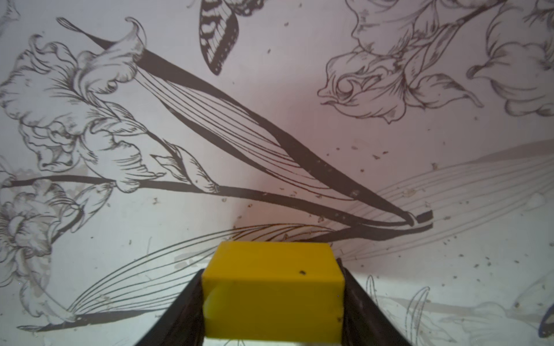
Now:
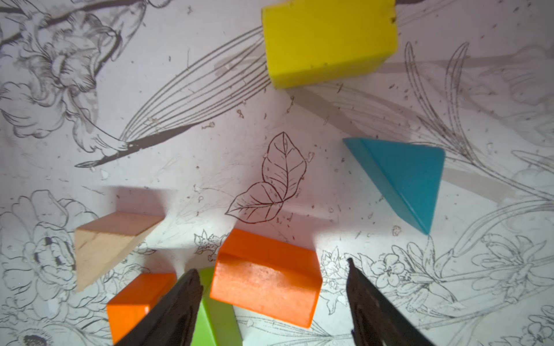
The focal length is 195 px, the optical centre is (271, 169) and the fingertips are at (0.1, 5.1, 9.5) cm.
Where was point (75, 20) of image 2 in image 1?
[40, 187]
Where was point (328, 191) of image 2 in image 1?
out of view
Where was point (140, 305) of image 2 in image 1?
out of view
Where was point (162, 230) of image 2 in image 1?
out of view
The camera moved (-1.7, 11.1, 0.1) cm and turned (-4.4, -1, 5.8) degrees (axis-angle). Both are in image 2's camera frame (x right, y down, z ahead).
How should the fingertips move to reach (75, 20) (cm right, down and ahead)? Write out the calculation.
Same point in image 1: (40, 187)
Lens distortion: small
Corrected for the turn = (40, 187) rotated by (4.4, 1, -5.8) degrees = (52, 194)
Shift in y = 194 − 20 = 174 px
Pixels from centre = 194 − 169 = 25 px
Depth = (focal length × move down − pixels from centre × move ahead) / shift = (195 × 11.1 − 25 × 0.1) / 174 = (2164.5 − 2.5) / 174 = 2162 / 174 = 12.4 cm
Right of the camera ≈ -12.5 cm
Down from the camera ≈ -8.9 cm
From the fingertips = (right, down, depth) − fingertips = (-12.5, -8.9, 12.4) − (0.1, 5.1, 9.5) = (-12.6, -14.0, 2.9) cm
Is that point where the fingertips would close? no
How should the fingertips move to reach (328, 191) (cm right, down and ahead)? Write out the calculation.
Same point in image 1: out of view, so can't triangulate
Depth ≈ 12.9 cm
Right of the camera = (x − centre x) × depth / focal length = (328 − 271) × 12.9 / 195 = 3.8 cm
Down from the camera = (y − centre y) × depth / focal length = (191 − 169) × 12.9 / 195 = 1.5 cm
From the fingertips = (right, down, depth) − fingertips = (3.8, 1.5, 12.9) − (0.1, 5.1, 9.5) = (3.7, -3.6, 3.4) cm
Is that point where the fingertips would close? no
